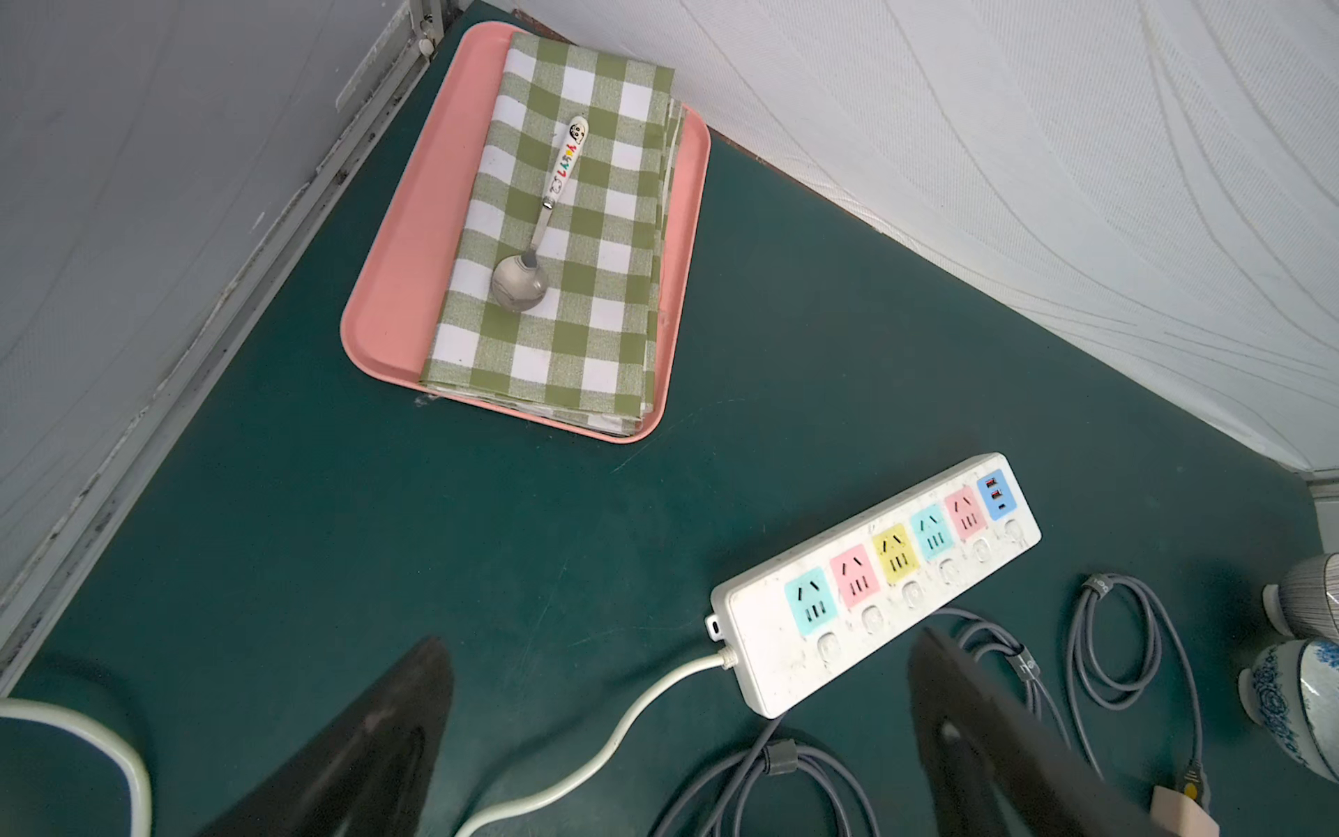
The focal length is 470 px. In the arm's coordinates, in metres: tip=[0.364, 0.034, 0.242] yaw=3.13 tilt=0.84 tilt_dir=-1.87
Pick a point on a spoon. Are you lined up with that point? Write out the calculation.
Spoon: pixel (518, 274)
Where the gripper would land if it went straight down: (553, 604)
Offset right in the picture ≈ -0.041 m
Offset up in the picture ≈ 0.205 m
Picture right, in the arm's axes = (cos(yaw), sin(yaw)) = (cos(3.13), sin(3.13)) = (-1.000, 0.012)
Picture up, in the arm's axes = (-sin(yaw), cos(yaw)) = (-0.012, -1.000)
Move = offset right · picture right + offset up · picture up = -0.041 · (-1.000, 0.012) + 0.205 · (-0.012, -1.000) = (0.039, -0.205) m
Target = tip + move = (0.364, 0.034) + (0.039, -0.205) = (0.403, -0.171) m
Distance to move = √(0.039² + (-0.205)²) = 0.209 m
Lined up (within 0.02 m)? 0.209 ≥ 0.02, so no
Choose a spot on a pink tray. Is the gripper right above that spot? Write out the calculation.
Pink tray: pixel (388, 326)
Where the gripper would land if it went straight down: (553, 604)
Offset right in the picture ≈ -0.122 m
Offset up in the picture ≈ 0.165 m
Picture right, in the arm's axes = (cos(yaw), sin(yaw)) = (cos(3.13), sin(3.13)) = (-1.000, 0.012)
Picture up, in the arm's axes = (-sin(yaw), cos(yaw)) = (-0.012, -1.000)
Move = offset right · picture right + offset up · picture up = -0.122 · (-1.000, 0.012) + 0.165 · (-0.012, -1.000) = (0.120, -0.166) m
Target = tip + move = (0.364, 0.034) + (0.120, -0.166) = (0.484, -0.132) m
Distance to move = √(0.120² + (-0.166)²) = 0.205 m
Lined up (within 0.02 m)? 0.205 ≥ 0.02, so no
